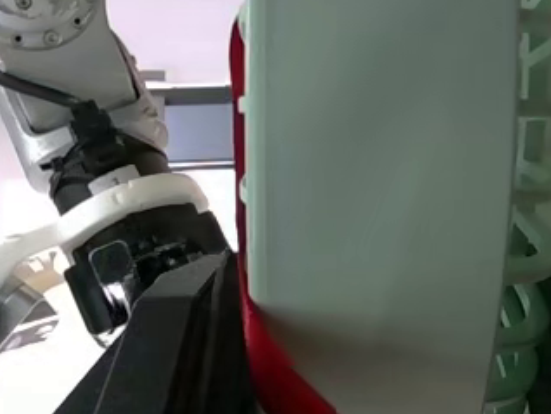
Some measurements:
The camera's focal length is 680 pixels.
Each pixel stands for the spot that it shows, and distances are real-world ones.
the spot at pixel (181, 326) ↔ the spot at pixel (427, 56) distance: 4 cm
distance the spot at pixel (11, 52) to the spot at pixel (84, 271): 9 cm
d(the spot at pixel (550, 58), the spot at pixel (437, 44)): 2 cm
camera range to the spot at pixel (503, 378): 8 cm
